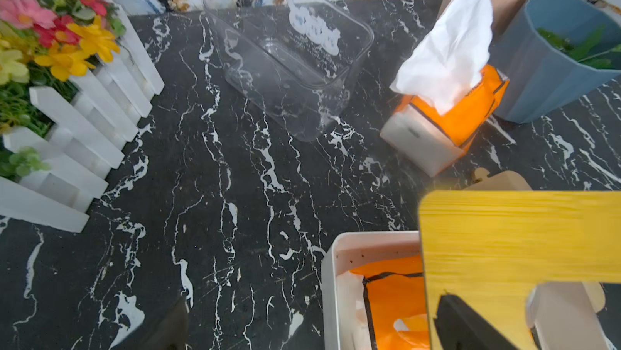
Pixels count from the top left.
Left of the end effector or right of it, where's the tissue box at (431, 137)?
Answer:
Right
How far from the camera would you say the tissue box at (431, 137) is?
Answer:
30.6 cm
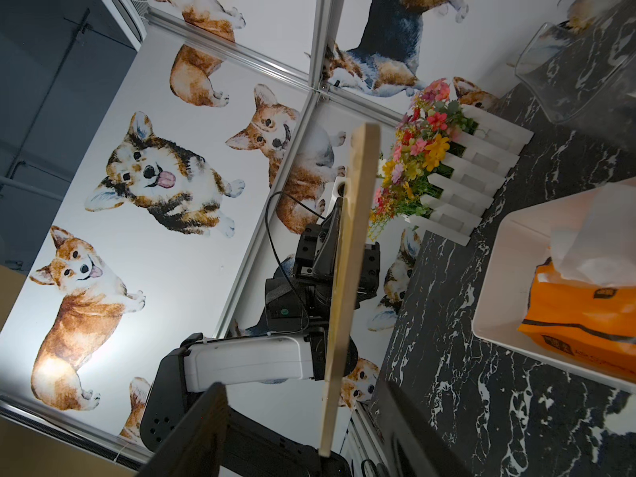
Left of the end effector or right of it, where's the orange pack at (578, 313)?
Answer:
Right
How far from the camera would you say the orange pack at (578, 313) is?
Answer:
20.1 cm
